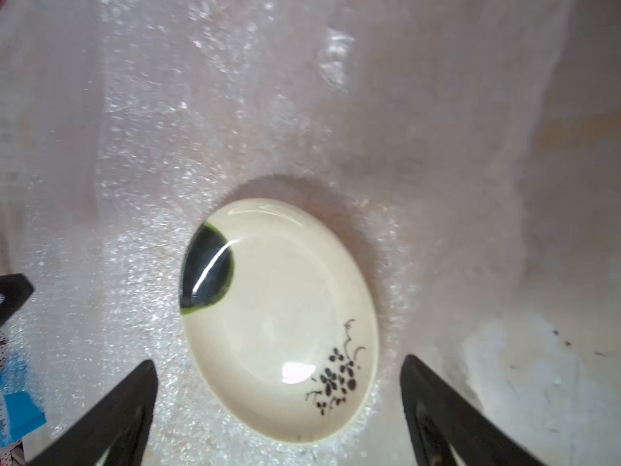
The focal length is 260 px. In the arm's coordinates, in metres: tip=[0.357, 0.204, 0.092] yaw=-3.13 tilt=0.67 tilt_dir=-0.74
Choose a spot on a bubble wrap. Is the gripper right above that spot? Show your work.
Bubble wrap: at (363, 110)
Spot straight below the gripper: (338, 313)
Gap right in the image ≈ 0.014 m
Gap up in the image ≈ 0.114 m
Image right, in the arm's axes = (cos(yaw), sin(yaw)) = (cos(-3.13), sin(-3.13)) = (-1.000, -0.012)
Image up, in the arm's axes = (-sin(yaw), cos(yaw)) = (0.012, -1.000)
Move = gap right × image right + gap up × image up = 0.014 × (-1.000, -0.012) + 0.114 × (0.012, -1.000) = (-0.013, -0.114) m
Goal = tip + move = (0.357, 0.204) + (-0.013, -0.114) = (0.344, 0.090) m
Length of the move = √((-0.013)² + (-0.114)²) = 0.115 m
Lined up (within 0.02 m)? 0.115 ≥ 0.02, so no
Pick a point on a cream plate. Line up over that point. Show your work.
Cream plate: at (277, 309)
Spot straight below the gripper: (338, 313)
Gap right in the image ≈ -0.043 m
Gap up in the image ≈ -0.005 m
Image right, in the arm's axes = (cos(yaw), sin(yaw)) = (cos(-3.13), sin(-3.13)) = (-1.000, -0.012)
Image up, in the arm's axes = (-sin(yaw), cos(yaw)) = (0.012, -1.000)
Move = gap right × image right + gap up × image up = -0.043 × (-1.000, -0.012) + (-0.005) × (0.012, -1.000) = (0.043, 0.006) m
Goal = tip + move = (0.357, 0.204) + (0.043, 0.006) = (0.400, 0.210) m
Length of the move = √(0.043² + 0.006²) = 0.043 m
Lined up to begin with (within 0.02 m)? 0.043 ≥ 0.02, so no
